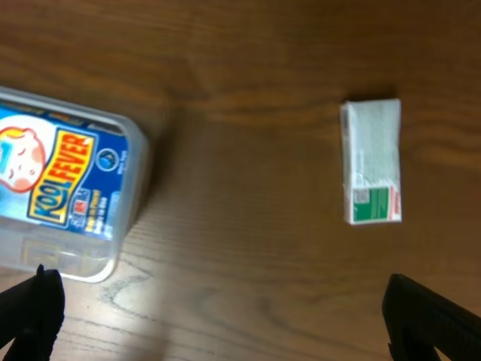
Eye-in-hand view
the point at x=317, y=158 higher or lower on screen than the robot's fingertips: higher
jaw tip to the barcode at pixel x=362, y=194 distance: 26.4 cm
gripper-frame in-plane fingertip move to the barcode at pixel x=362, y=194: right: 13.6 cm / down: 7.5 cm
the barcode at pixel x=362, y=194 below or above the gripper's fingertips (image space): above
